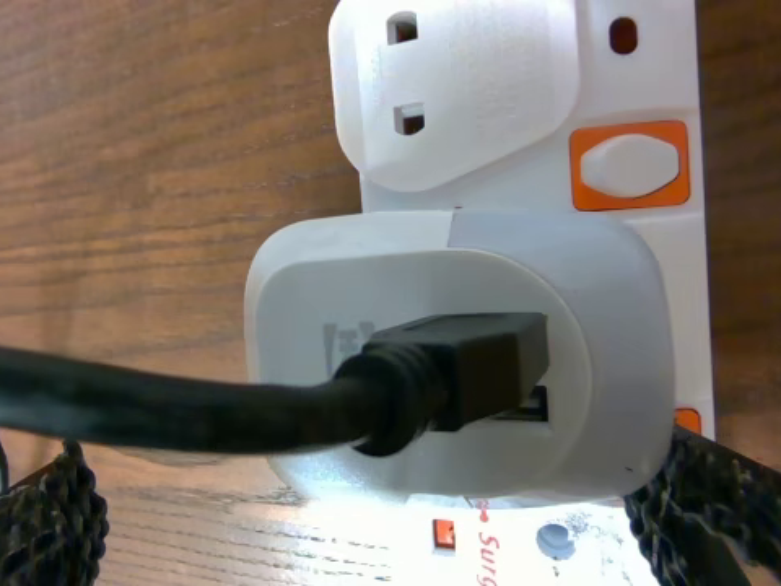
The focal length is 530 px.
The gripper's remaining advance to be level with the white adapter at pixel column 518, row 114 is 3.0 cm.
To grasp the white adapter at pixel column 518, row 114, the jaws have to slide right.
